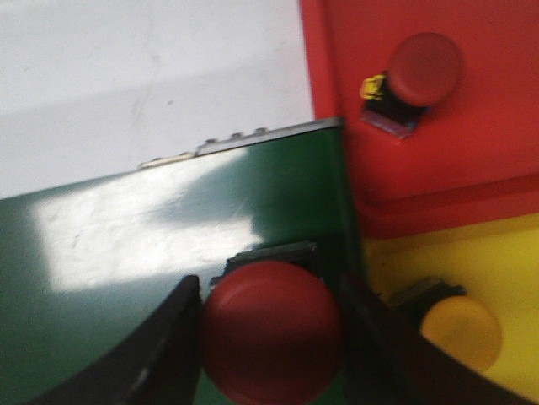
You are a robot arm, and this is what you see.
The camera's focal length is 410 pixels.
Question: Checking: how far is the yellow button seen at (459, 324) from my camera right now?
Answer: approx. 191 millimeters

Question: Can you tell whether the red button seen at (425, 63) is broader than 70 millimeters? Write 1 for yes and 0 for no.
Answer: 0

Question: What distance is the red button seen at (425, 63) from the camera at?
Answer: approx. 204 millimeters

